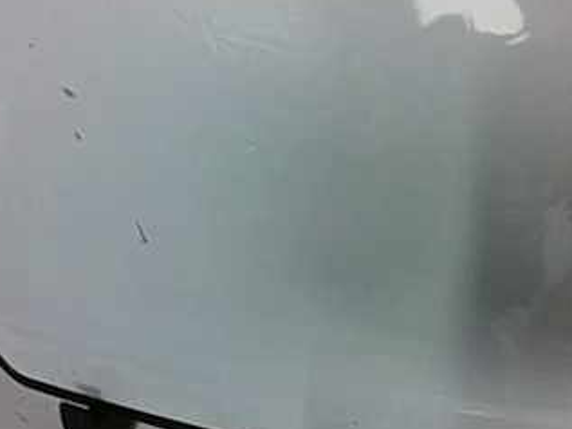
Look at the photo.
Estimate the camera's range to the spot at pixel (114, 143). 17.2 centimeters.
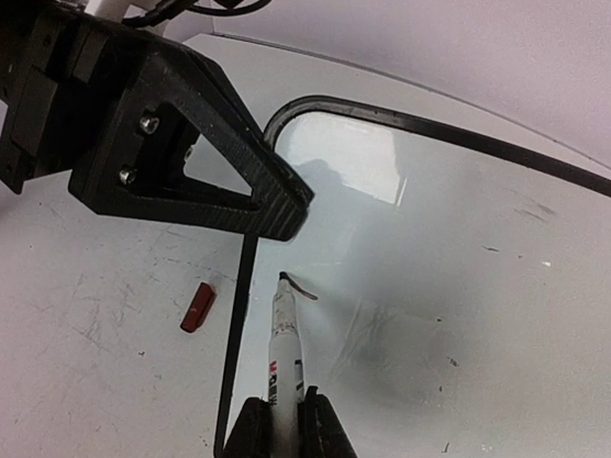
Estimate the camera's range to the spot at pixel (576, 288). 11.2 centimeters.
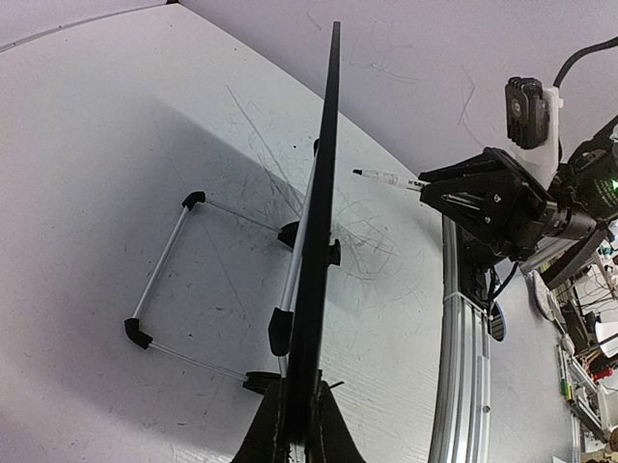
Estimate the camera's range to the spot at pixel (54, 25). 33.0 centimeters.
